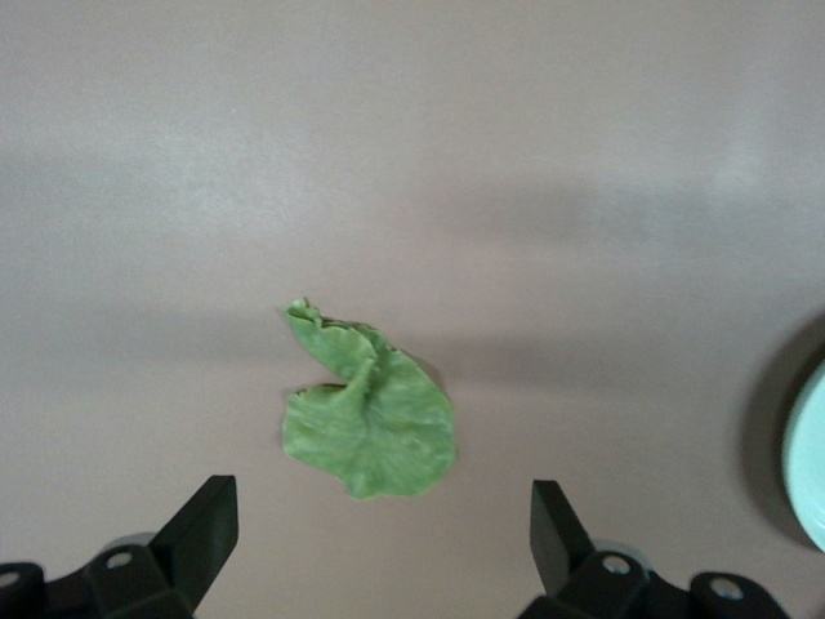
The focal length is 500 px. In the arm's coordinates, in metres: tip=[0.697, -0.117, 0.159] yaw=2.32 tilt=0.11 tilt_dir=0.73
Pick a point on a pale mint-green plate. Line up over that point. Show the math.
Pale mint-green plate: at (803, 450)
Where the gripper would land: (401, 362)
Offset right in the picture ≈ 0.262 m
Offset up in the picture ≈ -0.062 m
Picture right, in the arm's axes = (cos(yaw), sin(yaw)) = (cos(2.32), sin(2.32)) = (-0.681, 0.732)
Picture up, in the arm's axes = (-sin(yaw), cos(yaw)) = (-0.732, -0.681)
Move = offset right × picture right + offset up × picture up = 0.262 × (-0.681, 0.732) + (-0.062) × (-0.732, -0.681) = (-0.133, 0.234) m
Target = tip + move = (0.697, -0.117) + (-0.133, 0.234) = (0.564, 0.117) m
Length of the move = √((-0.133)² + 0.234²) = 0.269 m
Lined up before the move (within 0.02 m)? 0.269 ≥ 0.02, so no
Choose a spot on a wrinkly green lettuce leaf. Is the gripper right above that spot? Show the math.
Wrinkly green lettuce leaf: at (377, 431)
Where the gripper would land: (401, 362)
Offset right in the picture ≈ -0.017 m
Offset up in the picture ≈ -0.047 m
Picture right, in the arm's axes = (cos(yaw), sin(yaw)) = (cos(2.32), sin(2.32)) = (-0.681, 0.732)
Picture up, in the arm's axes = (-sin(yaw), cos(yaw)) = (-0.732, -0.681)
Move = offset right × picture right + offset up × picture up = -0.017 × (-0.681, 0.732) + (-0.047) × (-0.732, -0.681) = (0.046, 0.020) m
Target = tip + move = (0.697, -0.117) + (0.046, 0.020) = (0.743, -0.097) m
Length of the move = √(0.046² + 0.020²) = 0.050 m
Lined up (within 0.02 m)? 0.050 ≥ 0.02, so no
